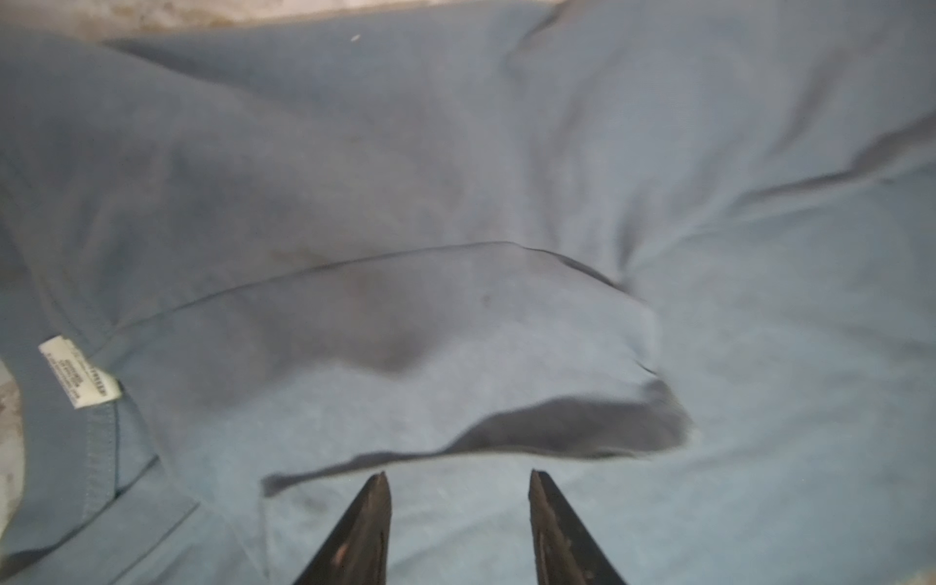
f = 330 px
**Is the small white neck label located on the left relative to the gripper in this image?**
Yes

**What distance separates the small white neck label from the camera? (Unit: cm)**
Seen from the camera, the small white neck label lies at a depth of 13.3 centimeters.

